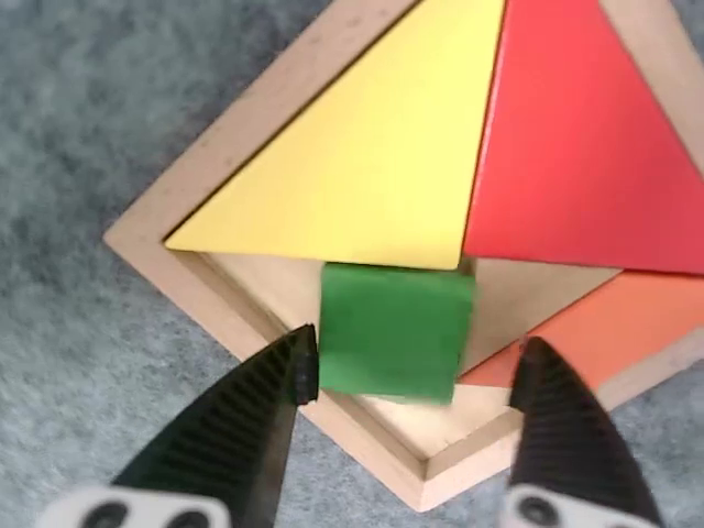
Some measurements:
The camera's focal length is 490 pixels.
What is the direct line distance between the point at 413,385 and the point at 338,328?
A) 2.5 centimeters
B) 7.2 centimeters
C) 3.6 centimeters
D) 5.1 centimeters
A
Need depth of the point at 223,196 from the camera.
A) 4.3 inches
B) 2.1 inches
A
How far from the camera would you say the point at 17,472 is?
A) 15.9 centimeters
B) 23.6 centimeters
A
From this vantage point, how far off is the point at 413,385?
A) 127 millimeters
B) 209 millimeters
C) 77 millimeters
A
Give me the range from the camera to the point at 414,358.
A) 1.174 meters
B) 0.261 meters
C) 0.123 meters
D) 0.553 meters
C
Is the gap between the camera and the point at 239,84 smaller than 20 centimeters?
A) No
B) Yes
B
